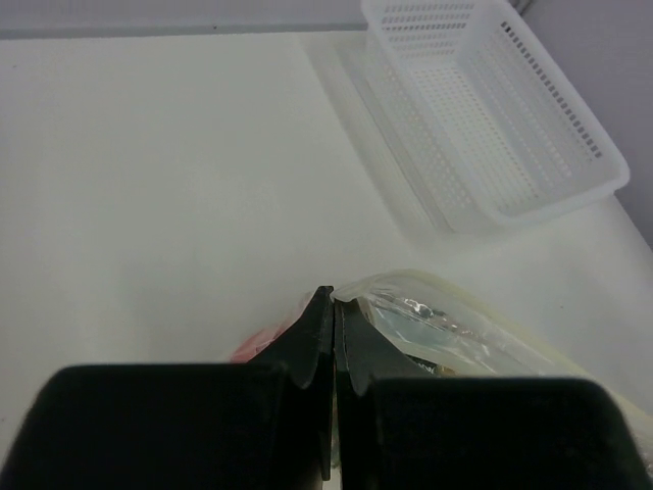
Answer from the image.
**In terms of distance from the camera, does pixel [87, 152] exceed pixel [555, 287]?**
no

**How much farther into the scene does pixel [637, 212] lie than pixel [446, 191] (cm)?**
approx. 19.5 cm

**How far away does pixel [95, 165] sit from the point where this was shot (cm)?**
approx. 41.2 cm

**What is the depth value of pixel [410, 20] (cm)?**
approx. 55.6 cm

**Camera distance of pixel [536, 101] (cm)?**
approx. 58.8 cm

**Estimate, in the real 3D scene, the distance from pixel [410, 20] to pixel [87, 152]. Use cm.**
approx. 45.1 cm

